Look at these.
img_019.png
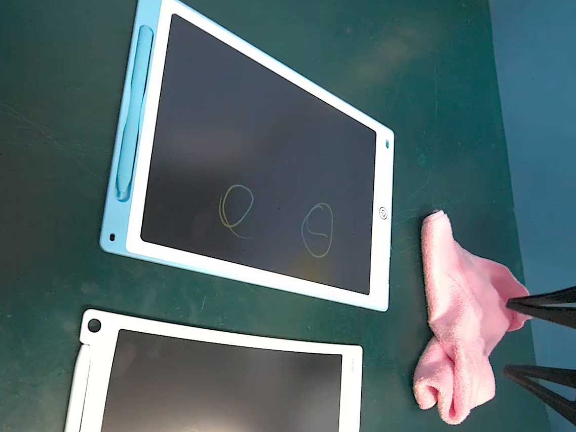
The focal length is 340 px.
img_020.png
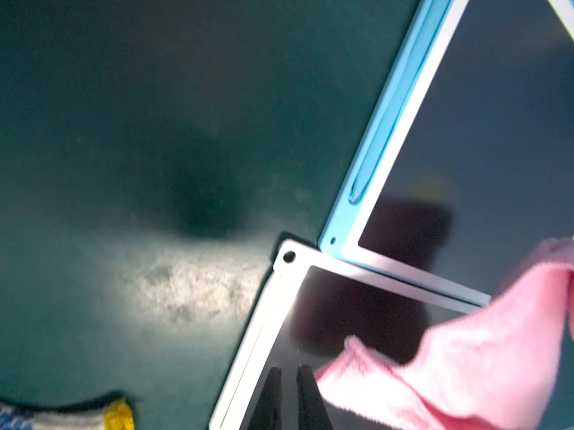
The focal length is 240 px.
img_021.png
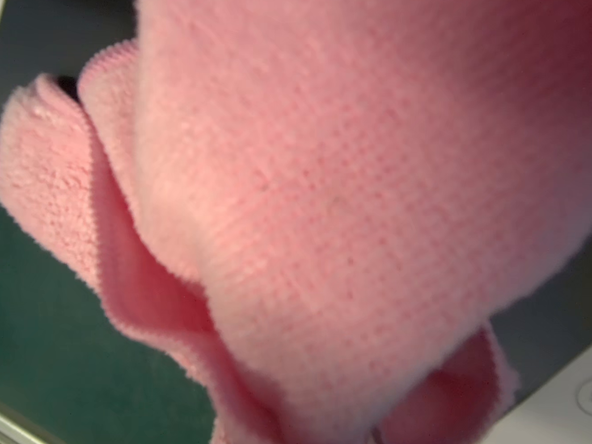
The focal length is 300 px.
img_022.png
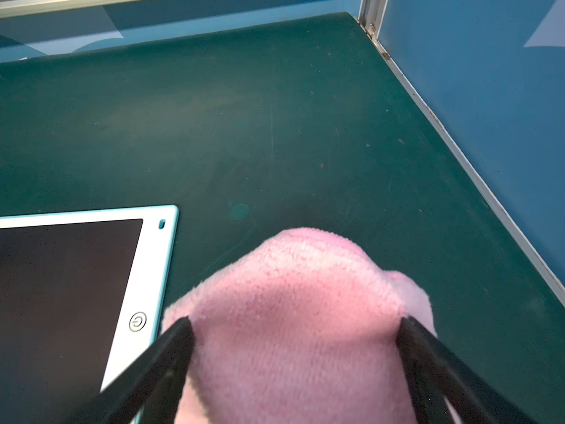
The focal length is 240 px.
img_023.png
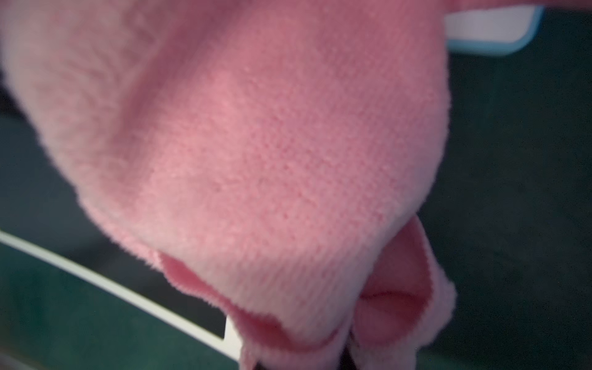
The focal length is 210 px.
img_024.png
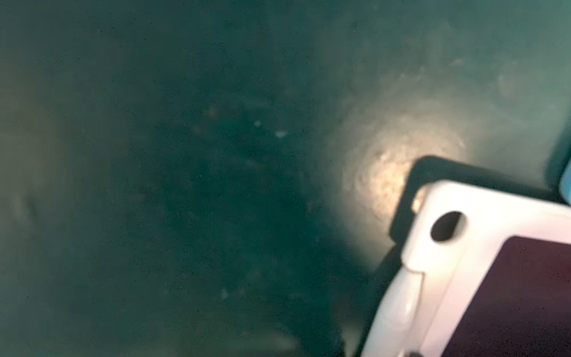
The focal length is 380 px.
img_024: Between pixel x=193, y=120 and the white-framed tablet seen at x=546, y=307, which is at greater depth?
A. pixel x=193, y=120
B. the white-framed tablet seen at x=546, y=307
B

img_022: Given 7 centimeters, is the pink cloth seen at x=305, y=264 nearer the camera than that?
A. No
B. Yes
A

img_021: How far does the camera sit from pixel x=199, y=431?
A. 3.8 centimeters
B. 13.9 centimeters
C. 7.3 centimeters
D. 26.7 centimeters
B

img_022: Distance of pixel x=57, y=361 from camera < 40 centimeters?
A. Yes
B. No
A

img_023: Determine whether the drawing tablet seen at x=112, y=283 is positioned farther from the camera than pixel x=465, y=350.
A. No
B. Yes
B

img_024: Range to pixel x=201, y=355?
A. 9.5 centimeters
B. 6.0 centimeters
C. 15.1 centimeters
A

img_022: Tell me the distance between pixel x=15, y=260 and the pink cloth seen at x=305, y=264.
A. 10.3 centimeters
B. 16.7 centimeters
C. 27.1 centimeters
C

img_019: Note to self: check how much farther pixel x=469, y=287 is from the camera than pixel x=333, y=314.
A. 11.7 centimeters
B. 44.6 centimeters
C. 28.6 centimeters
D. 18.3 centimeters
A

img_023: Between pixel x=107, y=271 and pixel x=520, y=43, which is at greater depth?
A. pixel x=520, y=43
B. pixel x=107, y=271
B

